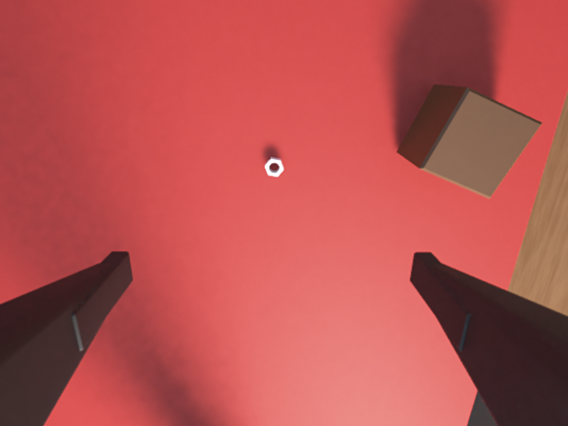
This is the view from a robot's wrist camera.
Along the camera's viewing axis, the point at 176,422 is 0.292 meters out.
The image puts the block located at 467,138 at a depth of 0.163 meters.
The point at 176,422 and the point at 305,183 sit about 0.236 meters from each other.
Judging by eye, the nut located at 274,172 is 0.207 meters from the camera.
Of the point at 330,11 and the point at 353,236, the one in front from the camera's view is the point at 330,11.
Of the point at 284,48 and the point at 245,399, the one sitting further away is the point at 245,399.
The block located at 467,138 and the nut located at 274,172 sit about 0.101 meters from each other.
